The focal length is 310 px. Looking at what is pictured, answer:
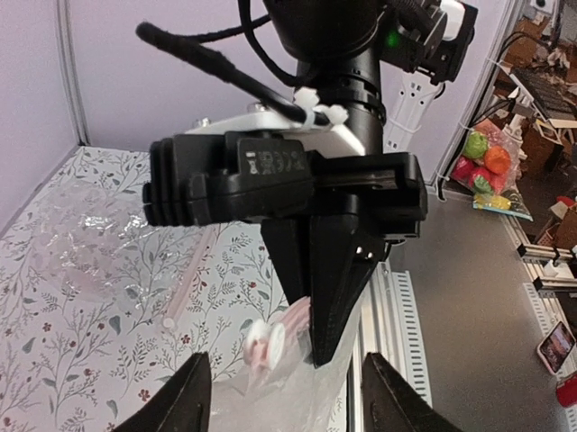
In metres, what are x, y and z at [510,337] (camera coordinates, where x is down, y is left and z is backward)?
(0.247, -0.445, -0.461)

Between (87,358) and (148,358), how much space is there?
3.85 inches

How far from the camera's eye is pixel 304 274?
0.479ft

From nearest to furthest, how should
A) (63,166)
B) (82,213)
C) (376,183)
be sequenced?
(376,183) < (82,213) < (63,166)

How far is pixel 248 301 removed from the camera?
47.2 centimetres

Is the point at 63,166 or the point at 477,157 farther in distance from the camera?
the point at 477,157

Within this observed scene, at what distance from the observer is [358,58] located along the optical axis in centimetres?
15.8

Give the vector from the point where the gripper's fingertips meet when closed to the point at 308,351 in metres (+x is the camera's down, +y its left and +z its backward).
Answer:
(0.020, -0.012, -0.053)

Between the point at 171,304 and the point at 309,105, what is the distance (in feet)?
1.43

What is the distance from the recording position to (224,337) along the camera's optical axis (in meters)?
0.42

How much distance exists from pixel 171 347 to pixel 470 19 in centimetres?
62.0

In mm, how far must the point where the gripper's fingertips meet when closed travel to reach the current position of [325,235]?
61

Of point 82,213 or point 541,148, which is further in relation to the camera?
point 541,148

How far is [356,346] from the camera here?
435mm

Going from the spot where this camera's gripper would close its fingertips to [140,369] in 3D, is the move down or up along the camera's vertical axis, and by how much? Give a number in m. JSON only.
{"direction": "down", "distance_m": 0.168}

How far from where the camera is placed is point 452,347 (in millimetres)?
442

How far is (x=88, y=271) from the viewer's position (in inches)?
17.90

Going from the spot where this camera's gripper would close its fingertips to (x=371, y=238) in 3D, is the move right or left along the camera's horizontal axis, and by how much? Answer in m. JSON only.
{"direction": "right", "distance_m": 0.043}

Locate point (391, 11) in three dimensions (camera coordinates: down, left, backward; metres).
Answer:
(-0.127, -0.067, -0.158)

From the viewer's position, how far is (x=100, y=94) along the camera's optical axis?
67.8 centimetres

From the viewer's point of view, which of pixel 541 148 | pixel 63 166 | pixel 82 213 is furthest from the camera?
pixel 541 148

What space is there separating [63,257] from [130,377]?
0.27m

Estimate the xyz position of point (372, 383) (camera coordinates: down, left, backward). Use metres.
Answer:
(0.053, -0.027, -0.081)

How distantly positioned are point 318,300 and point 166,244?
452mm

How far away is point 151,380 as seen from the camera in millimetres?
352

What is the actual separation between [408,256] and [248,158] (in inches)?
22.88

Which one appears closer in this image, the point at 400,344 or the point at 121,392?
the point at 121,392
